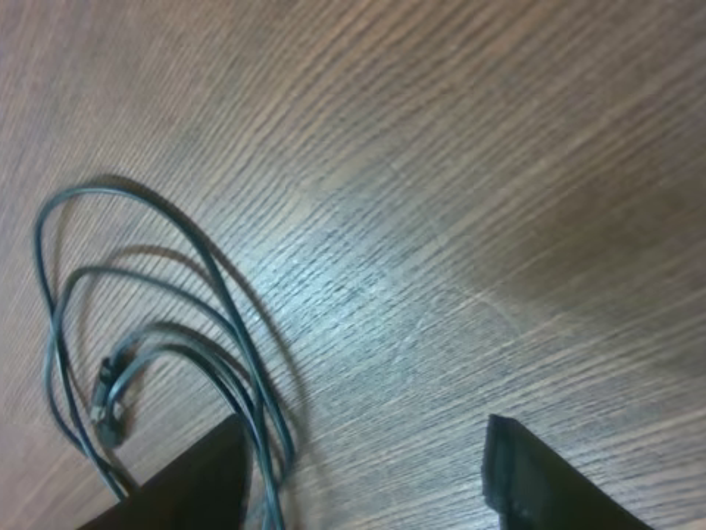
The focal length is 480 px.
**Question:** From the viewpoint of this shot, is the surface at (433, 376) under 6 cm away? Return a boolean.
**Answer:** False

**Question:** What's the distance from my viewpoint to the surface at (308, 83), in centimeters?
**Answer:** 13.2

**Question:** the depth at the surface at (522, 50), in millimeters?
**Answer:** 104

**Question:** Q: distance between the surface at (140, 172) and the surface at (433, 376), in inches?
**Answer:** 4.9

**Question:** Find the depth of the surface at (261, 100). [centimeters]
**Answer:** 14.0

